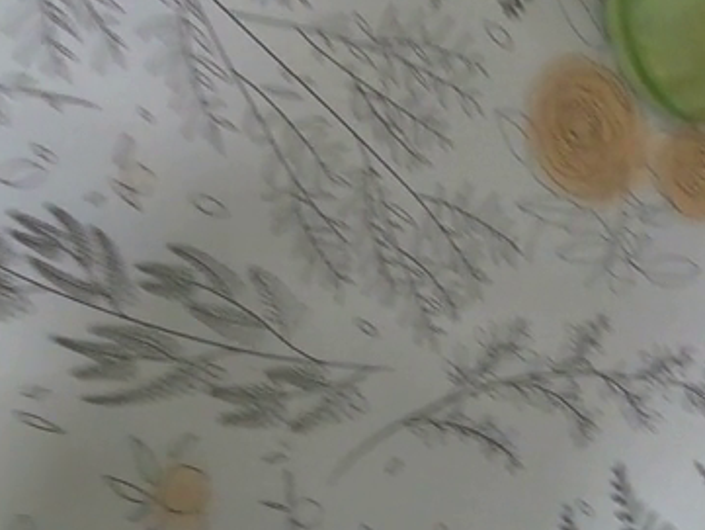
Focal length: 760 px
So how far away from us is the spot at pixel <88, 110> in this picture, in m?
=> about 0.158 m
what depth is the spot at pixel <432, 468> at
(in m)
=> about 0.191 m
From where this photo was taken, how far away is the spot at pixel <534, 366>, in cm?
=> about 20.3 cm
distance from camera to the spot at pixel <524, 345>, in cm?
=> about 20.2 cm
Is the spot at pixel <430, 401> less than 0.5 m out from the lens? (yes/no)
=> yes
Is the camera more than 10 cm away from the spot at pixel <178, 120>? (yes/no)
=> yes
